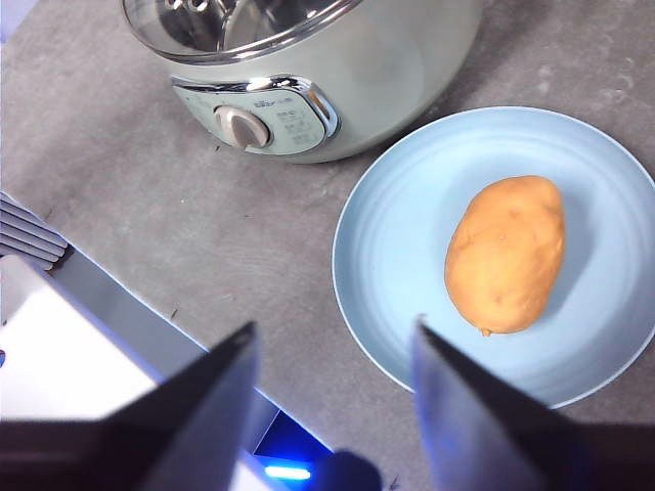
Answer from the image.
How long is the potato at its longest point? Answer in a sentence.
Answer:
That's around 9.3 cm.
